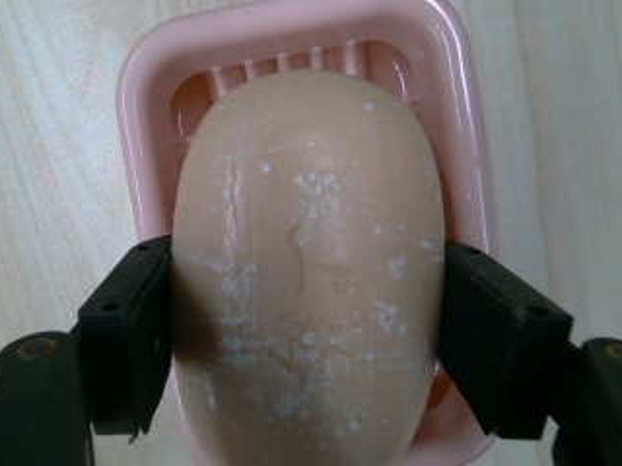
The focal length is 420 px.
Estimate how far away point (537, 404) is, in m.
0.067
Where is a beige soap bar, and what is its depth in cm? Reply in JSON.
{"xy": [308, 247], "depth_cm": 7.0}
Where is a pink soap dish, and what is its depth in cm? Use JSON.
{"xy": [393, 43], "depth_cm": 9.5}
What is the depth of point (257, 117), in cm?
7.2
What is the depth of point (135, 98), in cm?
9.7
